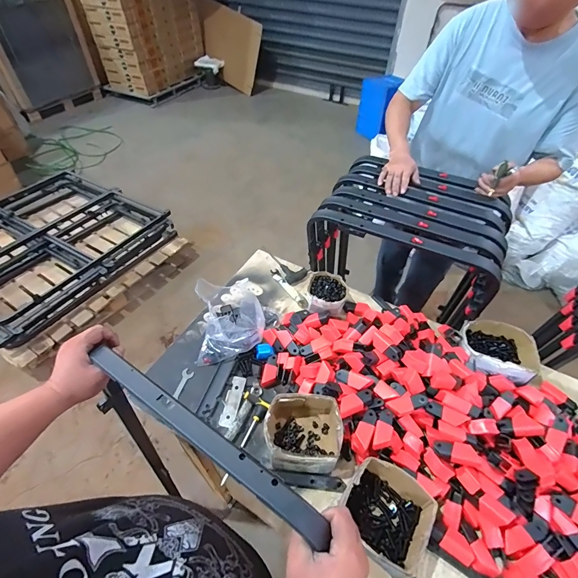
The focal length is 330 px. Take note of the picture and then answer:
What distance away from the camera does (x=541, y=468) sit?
0.650 m

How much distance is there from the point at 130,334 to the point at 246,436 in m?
1.371

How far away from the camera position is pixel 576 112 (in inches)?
36.45

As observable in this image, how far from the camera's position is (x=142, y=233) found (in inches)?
80.05

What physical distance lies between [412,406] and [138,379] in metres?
0.545

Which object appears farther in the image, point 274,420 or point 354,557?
point 274,420

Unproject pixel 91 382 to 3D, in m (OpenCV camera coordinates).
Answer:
(-0.301, 0.143, 0.504)

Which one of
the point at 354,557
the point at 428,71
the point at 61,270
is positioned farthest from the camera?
the point at 61,270

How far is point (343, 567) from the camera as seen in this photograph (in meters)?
0.355

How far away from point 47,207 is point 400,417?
271.6 centimetres

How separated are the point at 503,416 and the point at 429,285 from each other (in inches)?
35.06

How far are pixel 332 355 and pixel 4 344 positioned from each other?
1550mm

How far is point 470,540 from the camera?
2.094 ft

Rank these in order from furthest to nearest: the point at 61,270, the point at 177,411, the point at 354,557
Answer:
the point at 61,270 > the point at 177,411 > the point at 354,557

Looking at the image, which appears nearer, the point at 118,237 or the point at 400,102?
the point at 400,102

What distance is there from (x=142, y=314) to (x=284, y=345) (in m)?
1.366

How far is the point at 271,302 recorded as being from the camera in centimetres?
101.4

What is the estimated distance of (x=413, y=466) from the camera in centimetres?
69.3

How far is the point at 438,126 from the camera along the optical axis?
3.610 ft

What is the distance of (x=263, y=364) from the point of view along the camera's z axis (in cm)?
85.5

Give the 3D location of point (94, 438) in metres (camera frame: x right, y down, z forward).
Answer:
(-0.851, 0.656, 1.449)

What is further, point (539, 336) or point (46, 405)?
point (539, 336)

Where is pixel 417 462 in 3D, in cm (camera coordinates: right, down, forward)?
(27.0, 36.6, 69.8)
